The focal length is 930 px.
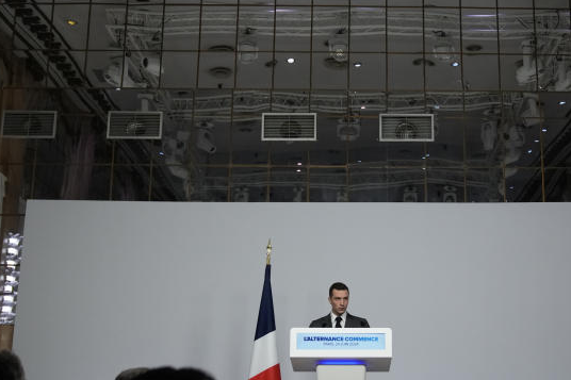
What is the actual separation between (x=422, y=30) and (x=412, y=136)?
50.7 inches

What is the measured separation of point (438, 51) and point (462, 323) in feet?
10.1

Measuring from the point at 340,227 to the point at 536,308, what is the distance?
2124mm

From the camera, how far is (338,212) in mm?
9536

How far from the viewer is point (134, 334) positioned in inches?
370

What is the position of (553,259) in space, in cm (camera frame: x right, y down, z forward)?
(272, 70, 931)

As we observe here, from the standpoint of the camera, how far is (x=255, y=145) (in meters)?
10.2

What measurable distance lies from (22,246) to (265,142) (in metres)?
2.75

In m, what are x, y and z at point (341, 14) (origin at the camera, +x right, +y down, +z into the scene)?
(0.63, -1.98, 10.38)

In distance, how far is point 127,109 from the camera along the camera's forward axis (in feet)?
33.8

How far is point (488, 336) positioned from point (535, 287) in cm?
70

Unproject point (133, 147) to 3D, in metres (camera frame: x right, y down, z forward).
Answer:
(-1.65, -0.47, 10.22)

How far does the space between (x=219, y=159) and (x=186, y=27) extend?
1571 mm

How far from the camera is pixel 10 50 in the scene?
1060 centimetres

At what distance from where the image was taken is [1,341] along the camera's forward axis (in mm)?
9623

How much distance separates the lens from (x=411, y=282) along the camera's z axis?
30.6 ft

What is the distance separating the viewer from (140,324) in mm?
9430

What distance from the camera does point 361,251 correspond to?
9435mm
